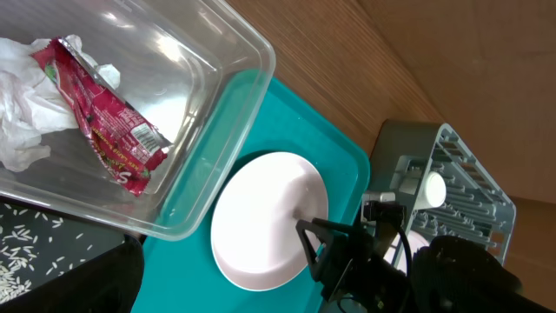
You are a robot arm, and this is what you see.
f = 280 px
| point <323, 149> z-depth | 44 centimeters. |
| lens-to-point <28, 29> distance | 23 centimeters. |
| depth to point <293, 25> | 39 centimeters. |
